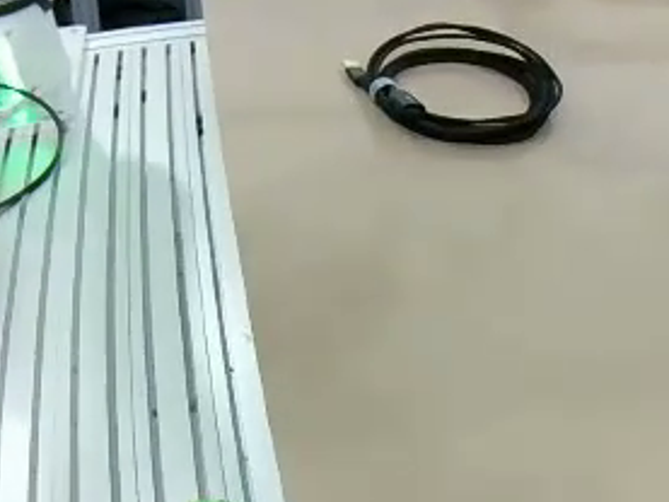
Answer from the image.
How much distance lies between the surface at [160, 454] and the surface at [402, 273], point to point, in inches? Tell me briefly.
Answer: A string stretched from the surface at [160, 454] to the surface at [402, 273] would measure 9in.
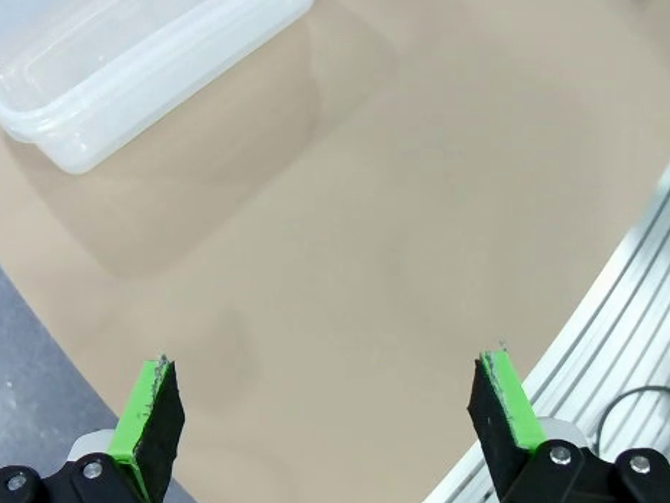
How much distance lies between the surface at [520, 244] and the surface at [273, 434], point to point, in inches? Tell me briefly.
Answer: A string stretched from the surface at [520, 244] to the surface at [273, 434] would measure 10in.
